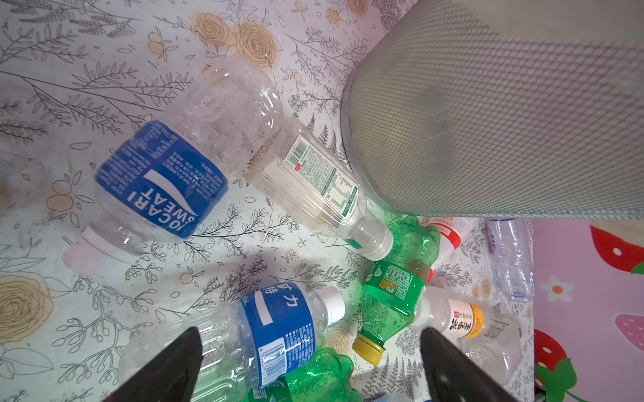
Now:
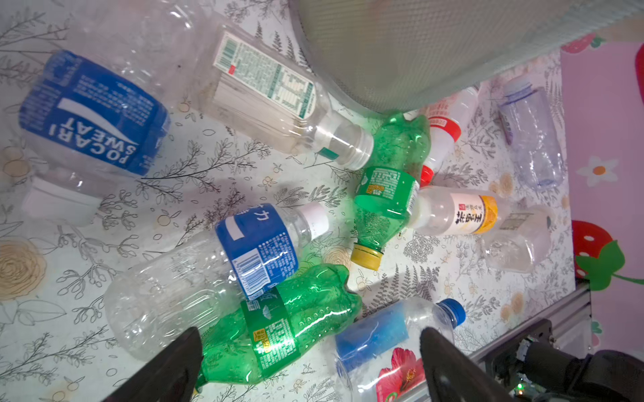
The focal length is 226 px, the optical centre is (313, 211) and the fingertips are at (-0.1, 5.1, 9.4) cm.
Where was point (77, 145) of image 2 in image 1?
[148, 214]
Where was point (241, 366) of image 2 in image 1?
out of view
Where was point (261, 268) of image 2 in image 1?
[283, 358]
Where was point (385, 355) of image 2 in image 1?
out of view
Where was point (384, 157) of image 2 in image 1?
[399, 255]
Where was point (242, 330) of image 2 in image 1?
out of view
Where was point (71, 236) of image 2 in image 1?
[89, 281]
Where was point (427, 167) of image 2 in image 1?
[431, 269]
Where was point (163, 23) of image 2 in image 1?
[251, 118]
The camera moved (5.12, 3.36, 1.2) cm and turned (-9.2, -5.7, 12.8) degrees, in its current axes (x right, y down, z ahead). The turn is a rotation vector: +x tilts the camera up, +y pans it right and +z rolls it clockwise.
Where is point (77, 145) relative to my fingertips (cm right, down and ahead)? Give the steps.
Match in image 1: (148, 214)
Lens distortion: small
With the camera's turn undone = (148, 214) rotated by (9.2, 5.7, -12.8) degrees = (181, 211)
Disparity in x = 181 − 77 = 104 px
Pixels from centre = 181 − 313 = -132 px
Depth = (focal length × move right − pixels from centre × move ahead) / disparity = (226 × 5.12 − (-132) × 1.2) / 104 = (1157.12 − (-158.4)) / 104 = 1315.52 / 104 = 12.6 cm
Right of the camera ≈ -13.1 cm
Down from the camera ≈ -3.5 cm
From the fingertips = (right, down, depth) − fingertips = (-13.1, -3.5, 12.6) − (-0.1, 5.1, 9.4) = (-13.0, -8.6, 3.2) cm
Is that point where the fingertips would close? no
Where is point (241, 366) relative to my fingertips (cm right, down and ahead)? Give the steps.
Match in image 1: out of view, so can't triangulate
Estimated depth ≈ 16.4 cm
Right of the camera ≈ -5.2 cm
Down from the camera ≈ 10.6 cm
From the fingertips = (right, down, depth) − fingertips = (-5.2, 10.6, 16.4) − (-0.1, 5.1, 9.4) = (-5.1, 5.5, 7.0) cm
Is that point where the fingertips would close? no
